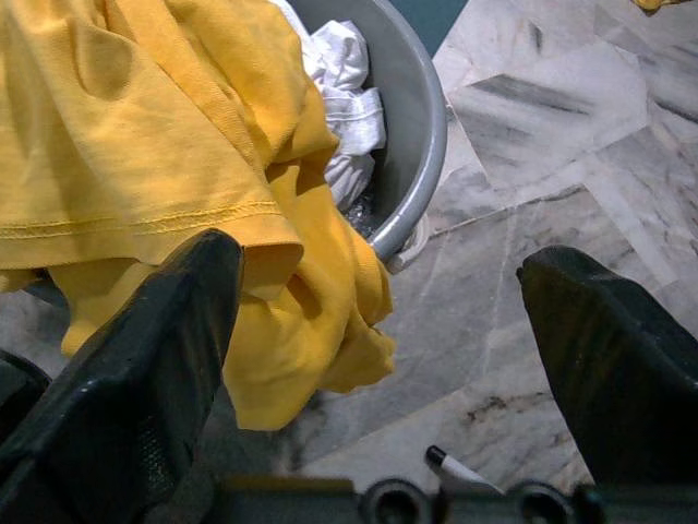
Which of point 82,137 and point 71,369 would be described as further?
point 82,137

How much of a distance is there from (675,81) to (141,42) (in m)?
1.52

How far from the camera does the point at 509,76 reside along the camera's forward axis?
1134 millimetres

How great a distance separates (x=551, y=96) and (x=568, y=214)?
34.1cm

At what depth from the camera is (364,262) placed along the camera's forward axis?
23.6 centimetres

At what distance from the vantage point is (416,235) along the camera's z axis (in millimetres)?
288

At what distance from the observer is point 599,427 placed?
0.245ft

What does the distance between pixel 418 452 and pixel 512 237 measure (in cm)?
49.0

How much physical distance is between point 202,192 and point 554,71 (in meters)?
1.27

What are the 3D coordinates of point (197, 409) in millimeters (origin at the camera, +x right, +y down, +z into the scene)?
(-26, 26, 76)

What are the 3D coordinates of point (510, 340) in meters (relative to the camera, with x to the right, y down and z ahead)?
(0.327, 0.162, 0.877)

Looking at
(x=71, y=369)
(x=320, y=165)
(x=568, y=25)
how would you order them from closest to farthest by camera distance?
(x=71, y=369), (x=320, y=165), (x=568, y=25)

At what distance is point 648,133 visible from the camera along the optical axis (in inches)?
45.17

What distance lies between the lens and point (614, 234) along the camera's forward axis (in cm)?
101.3

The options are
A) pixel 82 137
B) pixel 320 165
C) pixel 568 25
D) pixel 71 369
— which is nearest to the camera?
pixel 71 369

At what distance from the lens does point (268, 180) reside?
21.3cm

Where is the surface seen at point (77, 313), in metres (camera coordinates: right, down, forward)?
(-0.121, 0.025, 0.198)

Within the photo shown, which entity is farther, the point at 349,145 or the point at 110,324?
the point at 349,145

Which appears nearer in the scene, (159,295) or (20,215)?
(159,295)

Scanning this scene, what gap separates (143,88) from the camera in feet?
0.56

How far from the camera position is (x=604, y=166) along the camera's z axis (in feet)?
3.55

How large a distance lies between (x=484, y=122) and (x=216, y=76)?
0.97 meters

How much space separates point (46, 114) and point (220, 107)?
6.5 centimetres
